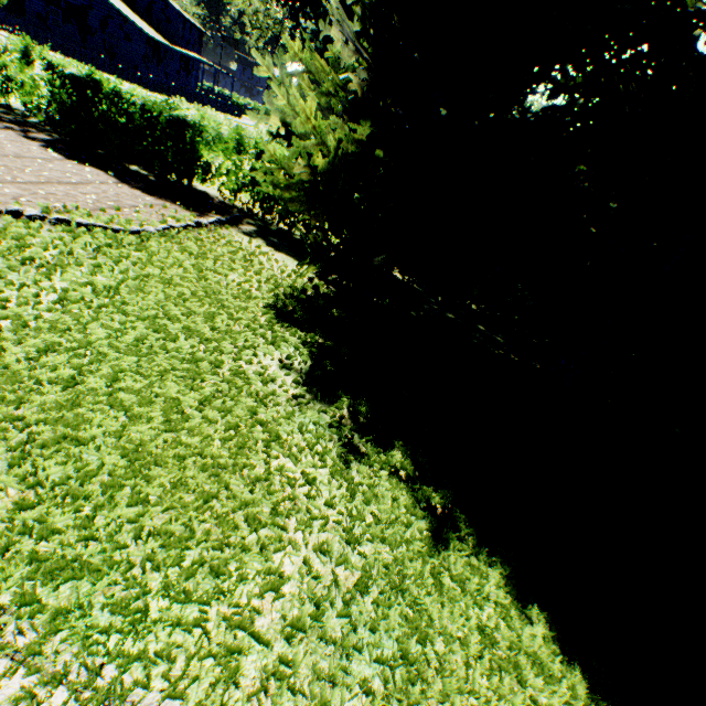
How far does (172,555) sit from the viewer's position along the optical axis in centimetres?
218

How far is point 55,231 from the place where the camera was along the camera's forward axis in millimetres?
5156

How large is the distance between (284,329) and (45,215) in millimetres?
4068

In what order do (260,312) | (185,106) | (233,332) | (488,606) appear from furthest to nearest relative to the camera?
(185,106) > (260,312) > (233,332) > (488,606)

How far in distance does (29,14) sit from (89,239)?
5109 cm

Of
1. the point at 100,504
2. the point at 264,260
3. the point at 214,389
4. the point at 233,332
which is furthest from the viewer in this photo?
the point at 264,260

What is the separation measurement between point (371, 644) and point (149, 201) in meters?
8.82

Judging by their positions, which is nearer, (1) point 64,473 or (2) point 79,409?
(1) point 64,473

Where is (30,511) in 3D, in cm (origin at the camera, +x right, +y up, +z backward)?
(-194, -95, -212)

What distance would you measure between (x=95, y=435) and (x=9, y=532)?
80 cm

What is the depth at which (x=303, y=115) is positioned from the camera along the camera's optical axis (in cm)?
394

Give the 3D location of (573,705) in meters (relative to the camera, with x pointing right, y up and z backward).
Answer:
(1.43, -2.30, -2.30)

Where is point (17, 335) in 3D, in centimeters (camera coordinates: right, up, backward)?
(-317, 16, -333)

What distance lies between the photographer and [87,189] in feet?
23.2

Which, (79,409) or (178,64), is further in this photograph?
(178,64)

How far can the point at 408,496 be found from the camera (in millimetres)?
3258

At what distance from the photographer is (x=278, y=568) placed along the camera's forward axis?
7.79 feet

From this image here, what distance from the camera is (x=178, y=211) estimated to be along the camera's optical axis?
7820 mm

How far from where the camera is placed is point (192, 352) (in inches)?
155

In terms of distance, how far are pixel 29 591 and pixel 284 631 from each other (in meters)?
1.37

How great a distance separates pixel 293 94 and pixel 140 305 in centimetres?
302

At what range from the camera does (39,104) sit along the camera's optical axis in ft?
32.7

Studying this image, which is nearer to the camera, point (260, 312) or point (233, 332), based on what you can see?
point (233, 332)
